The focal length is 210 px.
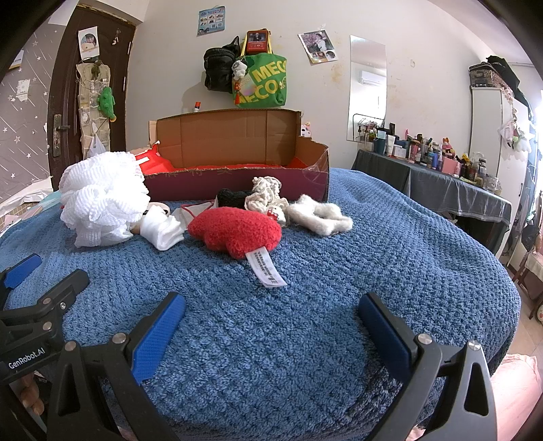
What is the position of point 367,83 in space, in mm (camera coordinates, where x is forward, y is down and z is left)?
(1063, -1075, -673)

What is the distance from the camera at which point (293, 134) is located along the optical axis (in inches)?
17.31

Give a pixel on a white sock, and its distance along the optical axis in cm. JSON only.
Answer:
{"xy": [163, 231], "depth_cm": 14.7}

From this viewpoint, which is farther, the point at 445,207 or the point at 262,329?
the point at 445,207

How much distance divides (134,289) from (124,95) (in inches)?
73.21

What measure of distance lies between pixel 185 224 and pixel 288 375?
0.512 feet

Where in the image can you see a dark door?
(68, 102)

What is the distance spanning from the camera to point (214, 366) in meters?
0.072

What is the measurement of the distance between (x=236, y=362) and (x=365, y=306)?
2.70 inches

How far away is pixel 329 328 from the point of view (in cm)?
9.2

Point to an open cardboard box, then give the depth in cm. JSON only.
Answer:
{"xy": [238, 176], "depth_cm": 23.0}

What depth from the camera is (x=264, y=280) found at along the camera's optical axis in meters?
0.113

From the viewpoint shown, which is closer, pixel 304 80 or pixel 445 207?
pixel 445 207

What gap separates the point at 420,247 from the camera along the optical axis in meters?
0.163

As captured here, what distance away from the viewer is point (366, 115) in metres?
1.182

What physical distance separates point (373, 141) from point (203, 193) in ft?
4.351

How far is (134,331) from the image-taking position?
2.53 inches

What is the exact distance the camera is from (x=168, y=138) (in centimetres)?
42.6

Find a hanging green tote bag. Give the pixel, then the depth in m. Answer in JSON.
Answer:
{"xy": [265, 85], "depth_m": 0.996}

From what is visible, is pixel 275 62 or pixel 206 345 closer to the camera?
pixel 206 345

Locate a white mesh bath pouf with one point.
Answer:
[102,200]

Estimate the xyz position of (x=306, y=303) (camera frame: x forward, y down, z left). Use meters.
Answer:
(0.107, 0.037, -0.019)

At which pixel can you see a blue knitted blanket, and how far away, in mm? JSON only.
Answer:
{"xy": [305, 326], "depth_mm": 93}
